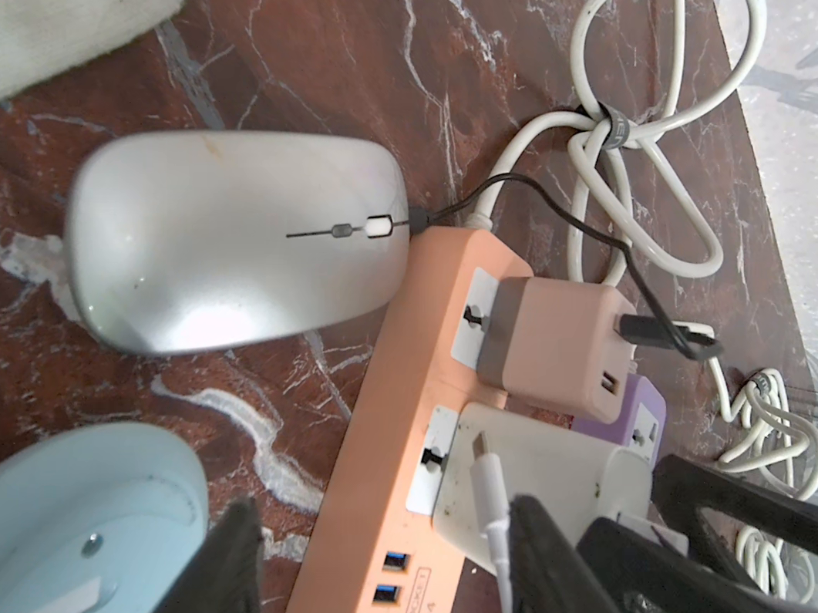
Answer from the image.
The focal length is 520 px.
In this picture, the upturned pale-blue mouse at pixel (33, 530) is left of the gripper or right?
Pretty sure it's left.

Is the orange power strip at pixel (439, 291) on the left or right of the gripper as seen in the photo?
The orange power strip at pixel (439, 291)? right.

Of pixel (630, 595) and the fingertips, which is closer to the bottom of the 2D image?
Pixel (630, 595) is closer to the bottom edge than the fingertips.

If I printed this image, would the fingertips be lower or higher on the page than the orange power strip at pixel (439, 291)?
The fingertips are lower in the image.

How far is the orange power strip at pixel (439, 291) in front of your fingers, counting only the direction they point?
Approximately 9.9cm.

